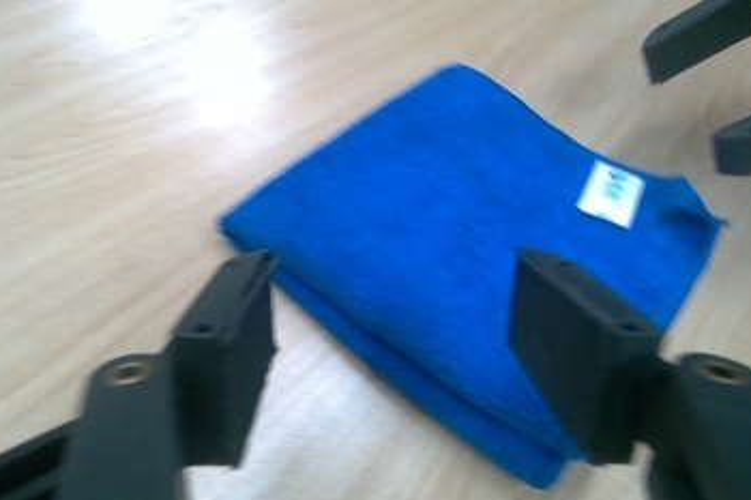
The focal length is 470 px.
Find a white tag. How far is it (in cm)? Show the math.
Location: (612, 192)
Edges: (585, 183), (637, 204)
Size in the image = sqrt((637 - 585)**2 + (204 - 183)**2) = 56 px
Real size ~ 2.3 cm
Distance = focal length * real size / size in the image = 470 * 2.3 / 56 = 19.3 cm
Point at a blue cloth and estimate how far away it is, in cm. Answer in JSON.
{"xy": [393, 222], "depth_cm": 18.0}
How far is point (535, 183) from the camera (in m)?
0.203
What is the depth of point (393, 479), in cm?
14.5
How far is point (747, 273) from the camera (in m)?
0.201
